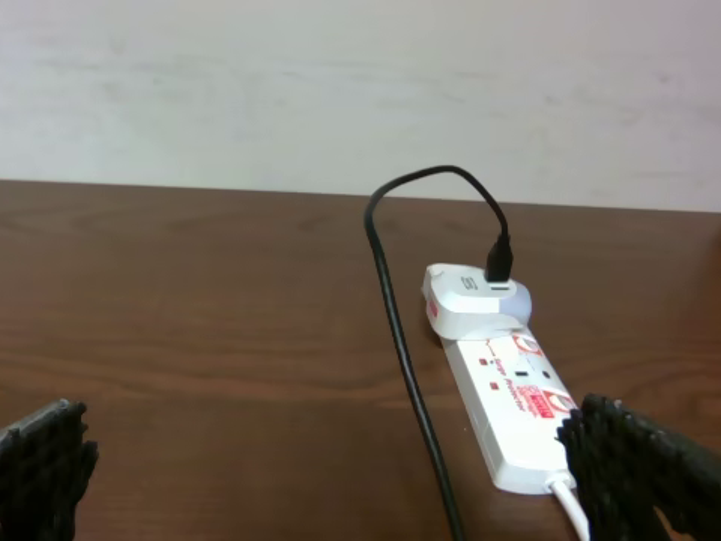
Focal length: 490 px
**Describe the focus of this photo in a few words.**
Slightly soft overall

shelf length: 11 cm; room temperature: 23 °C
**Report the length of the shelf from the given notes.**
The shelf is 11 cm long.

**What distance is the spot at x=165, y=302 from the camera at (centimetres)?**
Estimated at 39.5 centimeters.

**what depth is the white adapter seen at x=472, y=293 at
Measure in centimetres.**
It's 34.9 centimeters away.

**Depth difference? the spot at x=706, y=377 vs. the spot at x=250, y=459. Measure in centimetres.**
Close to 11.3 centimeters.

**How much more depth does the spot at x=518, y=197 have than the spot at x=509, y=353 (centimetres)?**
Depth difference is 32.0 centimeters.

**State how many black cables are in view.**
There is one black cable in view.

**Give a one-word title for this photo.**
Electricity

